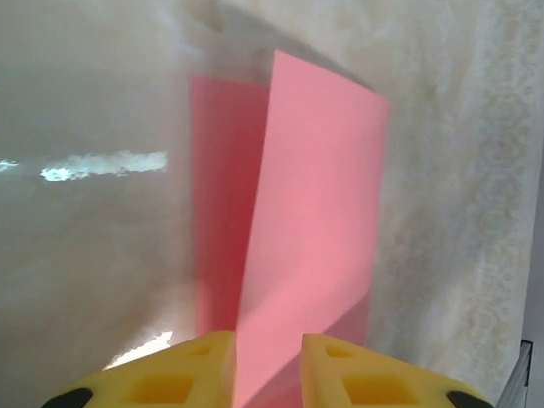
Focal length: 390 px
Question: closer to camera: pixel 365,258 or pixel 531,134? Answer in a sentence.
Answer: Pixel 365,258 is the nearer one.

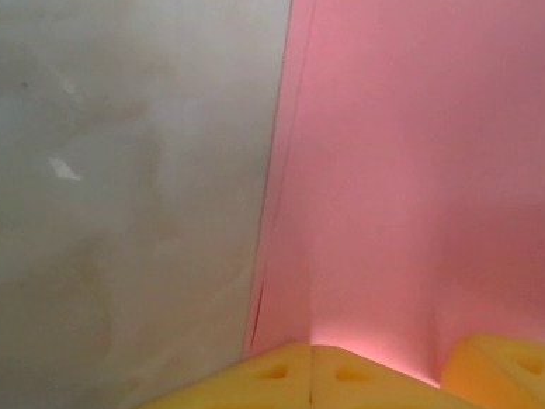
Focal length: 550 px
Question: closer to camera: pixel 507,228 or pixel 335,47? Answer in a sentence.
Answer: Pixel 335,47 is the nearer one.

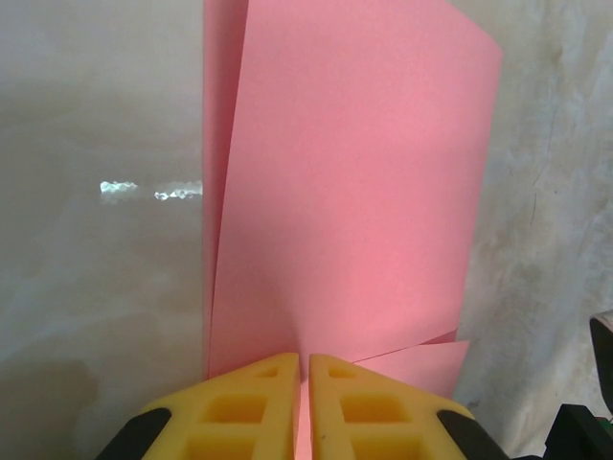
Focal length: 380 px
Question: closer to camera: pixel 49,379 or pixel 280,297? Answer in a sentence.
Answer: Pixel 49,379 is the nearer one.

